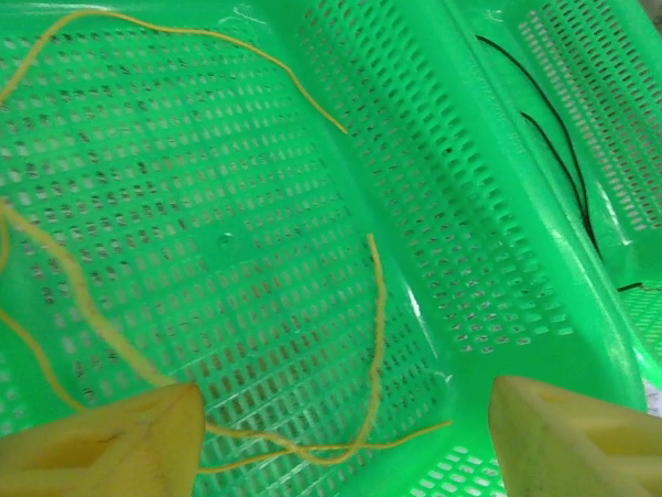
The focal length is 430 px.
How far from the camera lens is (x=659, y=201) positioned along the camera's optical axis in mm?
388

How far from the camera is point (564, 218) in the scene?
8.30 inches

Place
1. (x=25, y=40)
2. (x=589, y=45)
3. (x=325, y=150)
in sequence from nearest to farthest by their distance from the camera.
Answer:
(x=25, y=40) → (x=325, y=150) → (x=589, y=45)

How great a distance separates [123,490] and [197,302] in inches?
6.04

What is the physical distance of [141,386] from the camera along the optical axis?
7.50 inches

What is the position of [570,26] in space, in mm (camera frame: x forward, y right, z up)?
(398, 227, 211)

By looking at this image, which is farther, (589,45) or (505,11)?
(505,11)

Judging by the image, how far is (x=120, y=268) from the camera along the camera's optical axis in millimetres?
202

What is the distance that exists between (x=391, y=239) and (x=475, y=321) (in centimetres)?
7.0

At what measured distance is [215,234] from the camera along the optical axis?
22.8 cm

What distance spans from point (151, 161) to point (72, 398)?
4.64 inches

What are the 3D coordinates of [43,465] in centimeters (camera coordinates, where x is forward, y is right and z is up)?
(6.7, -4.5, -3.4)

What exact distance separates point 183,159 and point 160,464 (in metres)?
0.186

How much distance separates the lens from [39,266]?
187 mm

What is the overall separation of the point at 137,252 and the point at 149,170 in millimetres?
45

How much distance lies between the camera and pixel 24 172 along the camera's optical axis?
0.196 metres

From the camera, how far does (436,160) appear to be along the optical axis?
0.241 metres

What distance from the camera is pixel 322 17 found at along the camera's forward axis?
0.869 feet

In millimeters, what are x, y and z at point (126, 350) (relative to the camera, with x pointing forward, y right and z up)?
(191, -91, -45)

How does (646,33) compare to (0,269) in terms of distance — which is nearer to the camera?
(0,269)

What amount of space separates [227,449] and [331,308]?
0.292 ft

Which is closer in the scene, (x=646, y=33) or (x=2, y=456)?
(x=2, y=456)

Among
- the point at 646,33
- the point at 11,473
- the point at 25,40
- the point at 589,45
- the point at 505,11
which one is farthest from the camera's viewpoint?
the point at 505,11
